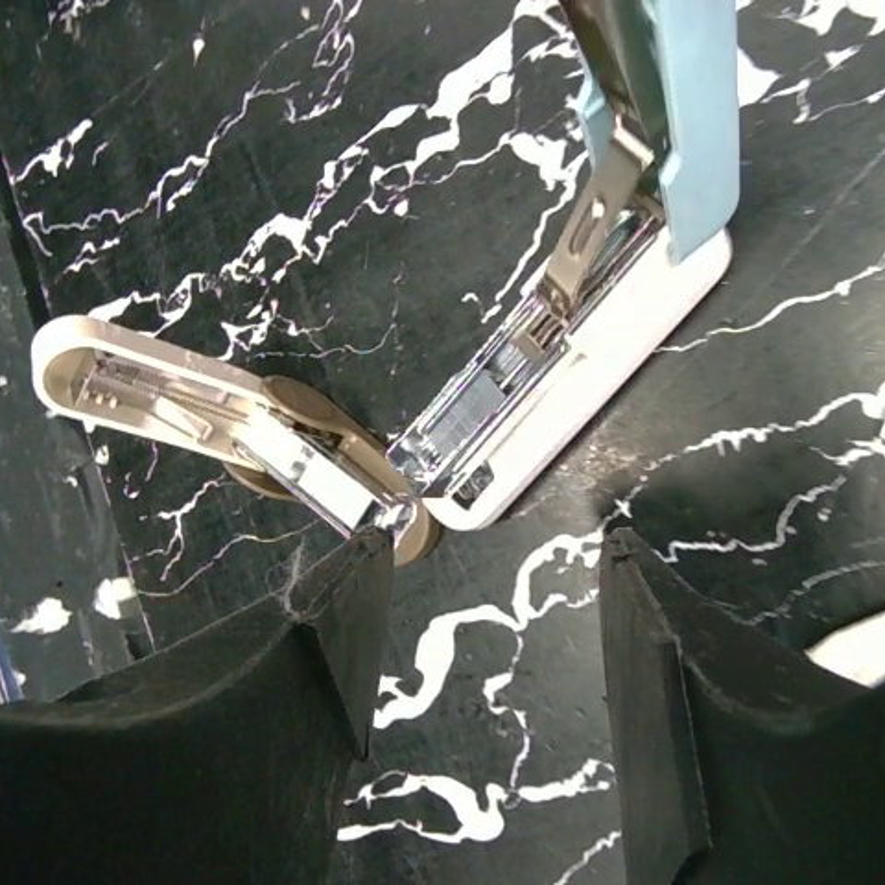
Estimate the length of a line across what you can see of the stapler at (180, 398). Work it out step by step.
Actual size: about 10.4 cm
Opposite edges: (37, 335), (420, 504)
Apparent size = sqrt((420 - 37)^2 + (504 - 335)^2) = 419 px
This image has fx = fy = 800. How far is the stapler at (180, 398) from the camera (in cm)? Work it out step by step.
Distance = focal length * actual size / apparent size = 800 * 10.4 / 419 = 19.9 cm
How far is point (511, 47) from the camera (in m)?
0.220
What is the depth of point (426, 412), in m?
0.212
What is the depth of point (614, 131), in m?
0.154
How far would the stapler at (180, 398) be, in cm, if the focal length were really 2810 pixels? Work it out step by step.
Distance = focal length * actual size / apparent size = 2810 * 10.4 / 419 = 69.7 cm
